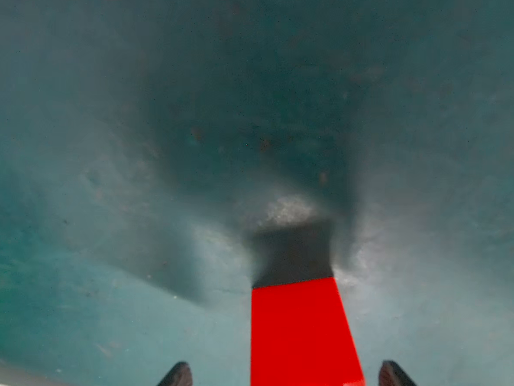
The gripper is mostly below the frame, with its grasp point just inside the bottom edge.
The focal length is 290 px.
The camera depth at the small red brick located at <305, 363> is 3 in.
